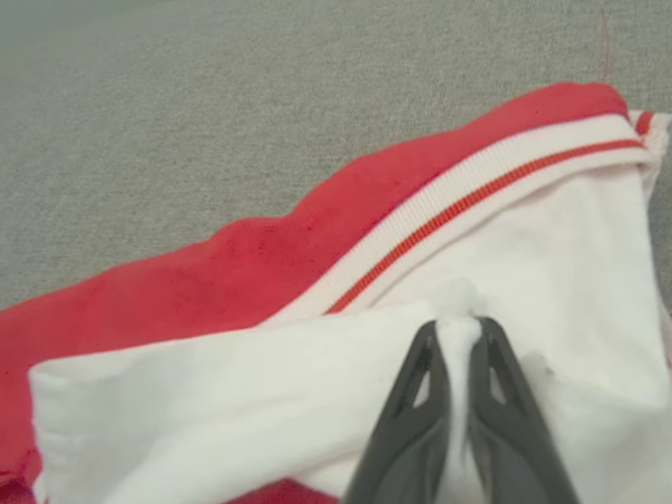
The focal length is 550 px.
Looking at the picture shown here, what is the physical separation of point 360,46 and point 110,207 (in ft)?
0.389

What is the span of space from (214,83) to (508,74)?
13.5cm

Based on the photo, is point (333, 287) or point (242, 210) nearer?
point (333, 287)

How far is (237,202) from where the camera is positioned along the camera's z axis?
201 millimetres

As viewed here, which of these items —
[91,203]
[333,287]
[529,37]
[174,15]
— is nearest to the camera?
[333,287]

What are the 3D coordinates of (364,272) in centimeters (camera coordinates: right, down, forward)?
(0.8, 0.6, 14.5)

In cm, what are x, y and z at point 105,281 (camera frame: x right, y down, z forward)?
(-7.7, 1.1, 20.1)

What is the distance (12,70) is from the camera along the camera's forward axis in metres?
0.375

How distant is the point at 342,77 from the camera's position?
8.68 inches

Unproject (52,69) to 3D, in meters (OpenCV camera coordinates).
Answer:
(-0.160, -0.103, 0.349)

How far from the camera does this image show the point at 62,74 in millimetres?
339

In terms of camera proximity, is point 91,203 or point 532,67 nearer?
point 532,67

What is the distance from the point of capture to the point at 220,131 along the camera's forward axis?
0.765 feet

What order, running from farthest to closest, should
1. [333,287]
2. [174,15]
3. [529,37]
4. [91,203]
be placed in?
1. [174,15]
2. [91,203]
3. [529,37]
4. [333,287]

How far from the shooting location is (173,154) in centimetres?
23.8

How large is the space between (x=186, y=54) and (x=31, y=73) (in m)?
0.127

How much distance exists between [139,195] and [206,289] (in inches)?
2.87

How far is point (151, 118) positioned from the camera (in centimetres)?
26.3

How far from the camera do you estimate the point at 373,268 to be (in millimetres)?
144

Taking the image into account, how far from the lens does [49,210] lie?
254 mm

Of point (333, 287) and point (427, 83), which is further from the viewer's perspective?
point (427, 83)

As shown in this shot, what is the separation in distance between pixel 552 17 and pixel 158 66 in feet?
0.633

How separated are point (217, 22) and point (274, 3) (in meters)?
0.033
